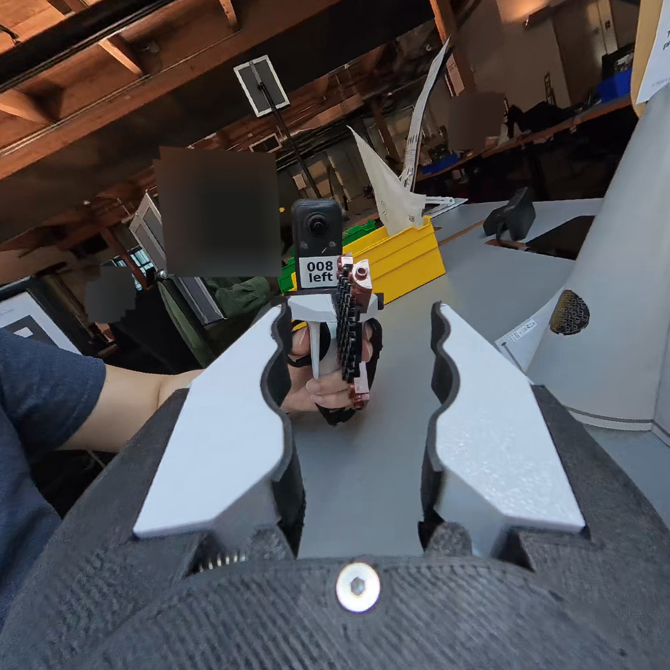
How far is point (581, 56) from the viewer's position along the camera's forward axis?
4.546 meters

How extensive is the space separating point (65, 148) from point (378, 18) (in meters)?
4.201

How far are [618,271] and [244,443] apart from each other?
20.1 cm

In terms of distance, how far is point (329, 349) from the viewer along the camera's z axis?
0.992ft

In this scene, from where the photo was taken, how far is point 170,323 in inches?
56.02

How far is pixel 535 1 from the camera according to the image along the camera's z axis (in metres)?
4.773

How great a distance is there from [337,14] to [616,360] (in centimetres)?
577.9

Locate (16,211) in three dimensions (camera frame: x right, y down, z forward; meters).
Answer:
(-4.031, -1.580, 5.013)

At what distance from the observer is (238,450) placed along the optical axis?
76 millimetres

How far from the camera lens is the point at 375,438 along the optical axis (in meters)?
0.314

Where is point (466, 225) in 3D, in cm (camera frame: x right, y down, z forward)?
(33.6, -27.7, 89.0)

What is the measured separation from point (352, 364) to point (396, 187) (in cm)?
48.9

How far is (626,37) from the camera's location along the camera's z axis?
13.221 feet

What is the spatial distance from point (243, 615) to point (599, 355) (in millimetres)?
218

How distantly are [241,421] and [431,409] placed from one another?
0.834ft

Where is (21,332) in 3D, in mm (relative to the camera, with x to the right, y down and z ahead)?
(-659, -6, 833)

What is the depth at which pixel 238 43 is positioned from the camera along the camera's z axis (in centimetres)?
447.6

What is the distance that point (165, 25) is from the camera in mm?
4284
